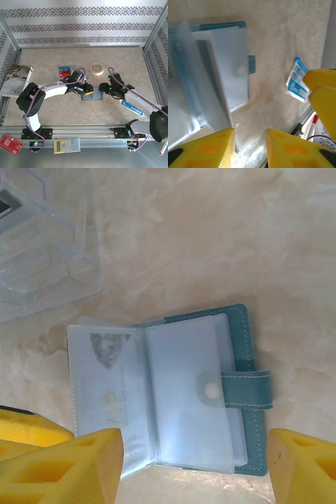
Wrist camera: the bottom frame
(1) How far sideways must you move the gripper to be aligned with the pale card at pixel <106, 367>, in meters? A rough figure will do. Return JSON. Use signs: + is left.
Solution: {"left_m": 0.05}
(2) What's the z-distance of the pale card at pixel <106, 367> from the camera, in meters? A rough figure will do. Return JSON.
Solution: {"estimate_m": 0.17}
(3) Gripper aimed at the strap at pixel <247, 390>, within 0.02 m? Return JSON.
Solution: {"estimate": false}
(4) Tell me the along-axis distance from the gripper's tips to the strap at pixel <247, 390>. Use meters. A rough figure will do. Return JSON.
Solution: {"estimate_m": 0.06}
